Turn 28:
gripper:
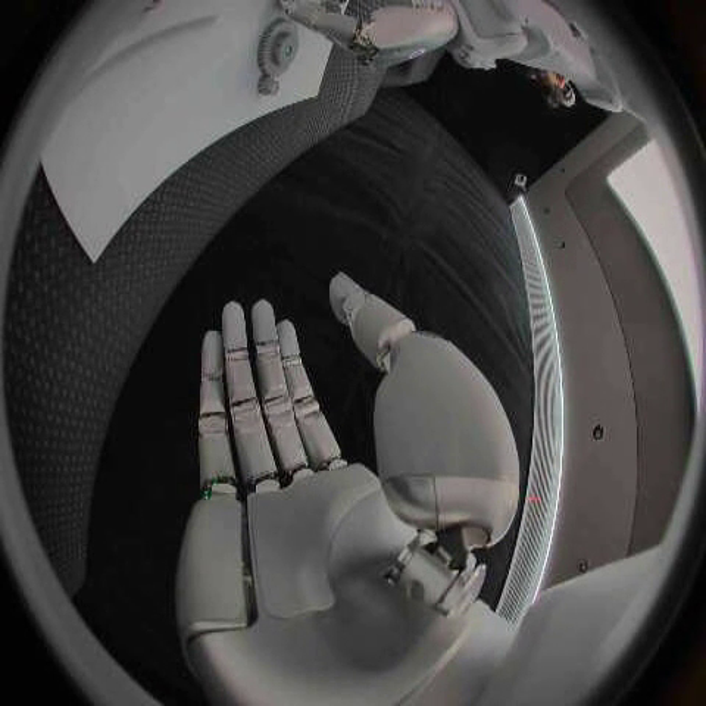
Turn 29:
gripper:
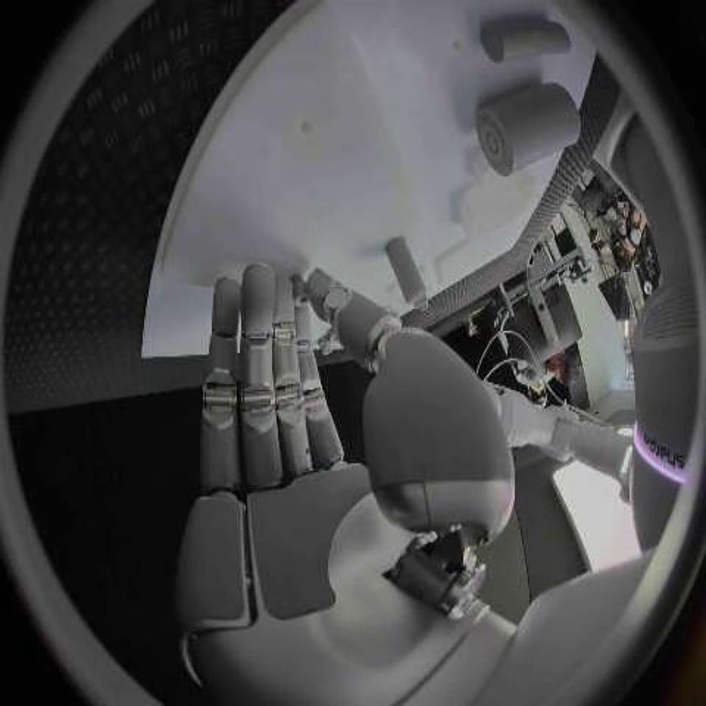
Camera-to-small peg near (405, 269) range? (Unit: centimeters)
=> 12.4 cm
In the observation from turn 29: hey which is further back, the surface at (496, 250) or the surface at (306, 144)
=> The surface at (496, 250)
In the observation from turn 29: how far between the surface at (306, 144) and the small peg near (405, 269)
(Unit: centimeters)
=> 8.8 cm
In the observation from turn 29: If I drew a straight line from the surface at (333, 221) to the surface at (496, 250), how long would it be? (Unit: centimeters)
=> 31.5 cm
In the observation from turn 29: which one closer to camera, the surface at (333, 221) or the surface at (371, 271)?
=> The surface at (333, 221)
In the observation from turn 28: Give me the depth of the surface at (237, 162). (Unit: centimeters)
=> 19.0 cm
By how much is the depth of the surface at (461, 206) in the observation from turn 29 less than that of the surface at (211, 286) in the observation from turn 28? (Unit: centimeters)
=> 10.0 cm
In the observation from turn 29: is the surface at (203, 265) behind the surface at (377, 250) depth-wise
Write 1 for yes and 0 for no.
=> 0
